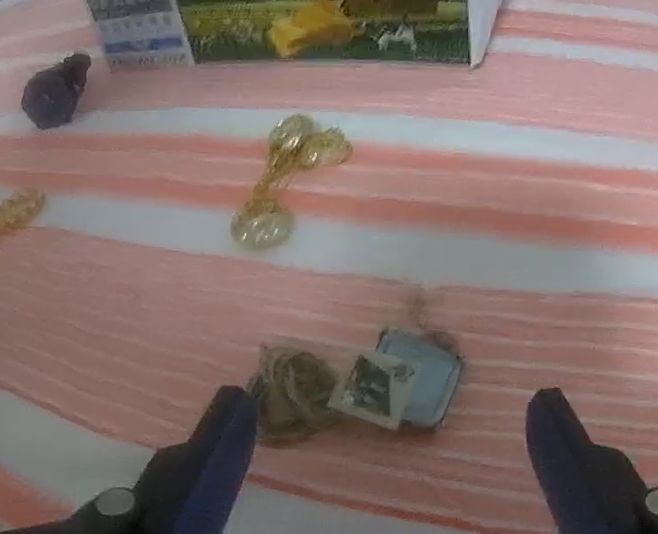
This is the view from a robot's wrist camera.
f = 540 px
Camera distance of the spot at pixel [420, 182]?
About 21.7 cm.
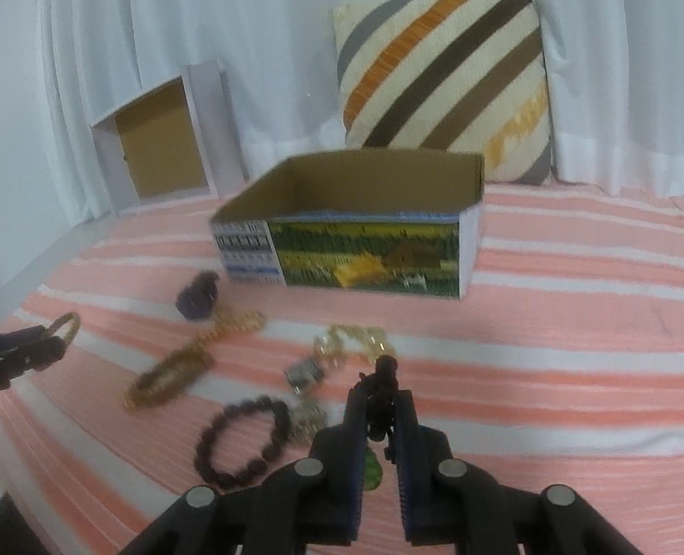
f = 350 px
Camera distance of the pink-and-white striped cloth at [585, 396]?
About 19.2 cm.
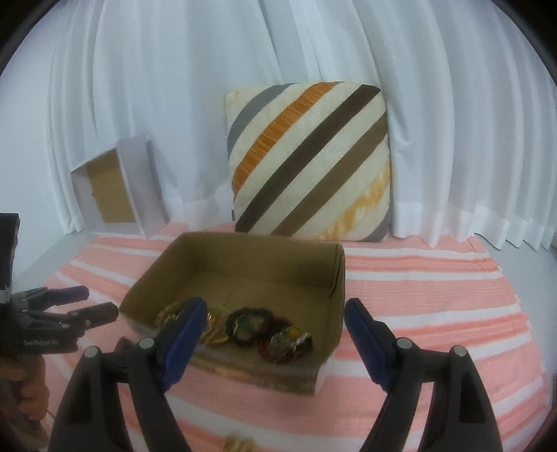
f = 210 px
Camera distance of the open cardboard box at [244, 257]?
About 36.2 cm.
